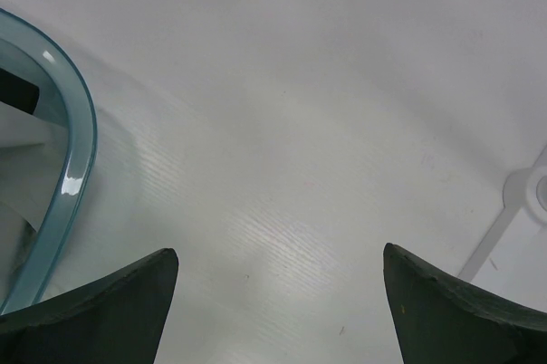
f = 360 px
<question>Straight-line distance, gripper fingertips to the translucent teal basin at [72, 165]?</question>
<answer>roughly 5.0 inches</answer>
